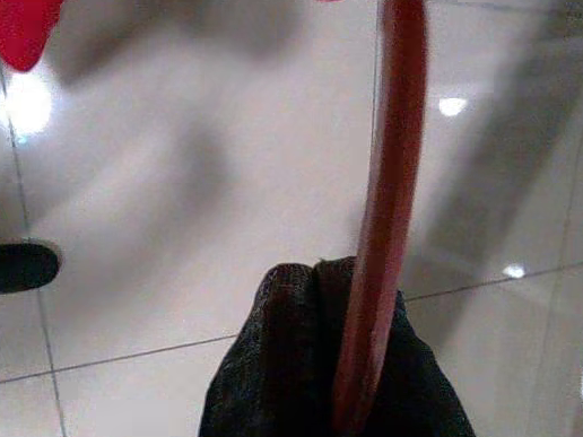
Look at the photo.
> Camera distance of the point at x=162, y=180?
around 63.7 cm
> The point at x=59, y=108 is how far from the camera?
around 57.2 cm
> Say which is more distant from the camera: the point at x=497, y=194 or the point at x=141, y=354.
the point at x=497, y=194
